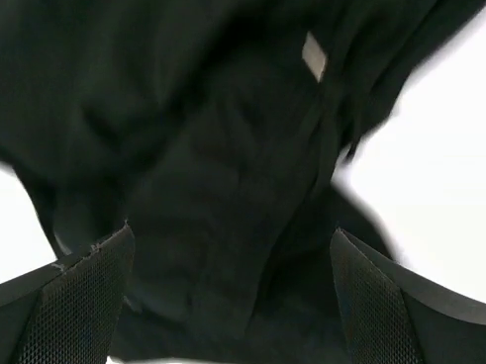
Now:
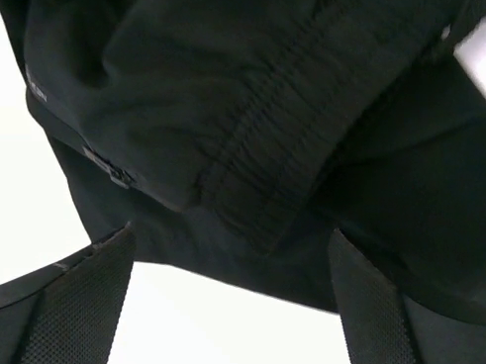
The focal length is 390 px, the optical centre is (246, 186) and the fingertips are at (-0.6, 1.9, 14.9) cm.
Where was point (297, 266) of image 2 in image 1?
[269, 341]
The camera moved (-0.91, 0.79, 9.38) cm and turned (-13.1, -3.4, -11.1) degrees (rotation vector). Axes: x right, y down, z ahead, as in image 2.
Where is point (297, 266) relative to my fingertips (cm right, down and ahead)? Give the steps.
Match in image 1: (269, 341)
Lens distortion: small
With the camera's turn undone = (269, 341) rotated by (13.1, 3.4, 11.1) degrees = (270, 249)
Shift in x = 270 - 297 = -27 px
Pixels from centre = 270 - 246 = 24 px
Depth = (focal length · move right - pixels from centre · move ahead) / shift = (390 · (-0.91) - 24 · 9.38) / (-27) = (-354.9 - 225.12) / (-27) = -580.02 / (-27) = 21.5 cm
Right of the camera = (x - centre x) · depth / focal length = (297 - 246) · 21.5 / 390 = 2.8 cm
Down from the camera = (y - centre y) · depth / focal length = (266 - 186) · 21.5 / 390 = 4.4 cm
Offset = (right, down, depth) - fingertips = (2.8, 4.4, 21.5) - (-0.6, 1.9, 14.9) = (3.4, 2.5, 6.6) cm
If I closed now, would that point be between the fingertips? no
